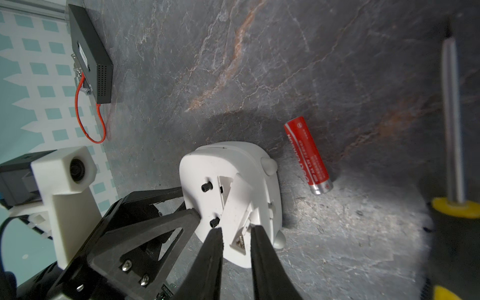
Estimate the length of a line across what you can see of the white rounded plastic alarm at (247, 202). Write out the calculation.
Real size ≈ 8.0 cm
Edges: (195, 209), (281, 199)
Apparent size = √((281 − 195)² + (209 − 199)²) = 87 px
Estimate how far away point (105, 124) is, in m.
0.45
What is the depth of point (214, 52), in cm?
15.3
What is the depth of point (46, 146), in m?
0.48
